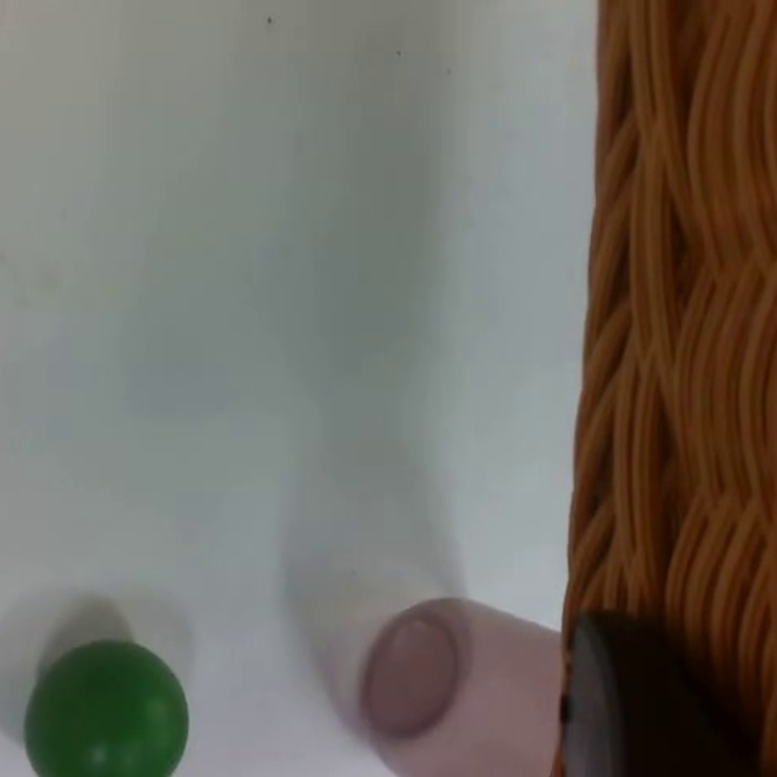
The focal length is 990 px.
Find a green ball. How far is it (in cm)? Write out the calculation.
Position in the image: (106, 716)
Edge pixels: (28, 709), (186, 709)
Size in the image = 186 - 28 = 158 px
Actual size ~ 4.2 cm
Depth = focal length * actual size / size in the image = 990 * 4.2 / 158 = 26.3 cm
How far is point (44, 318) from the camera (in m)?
0.279
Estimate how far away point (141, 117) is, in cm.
29.0
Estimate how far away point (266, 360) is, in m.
0.318
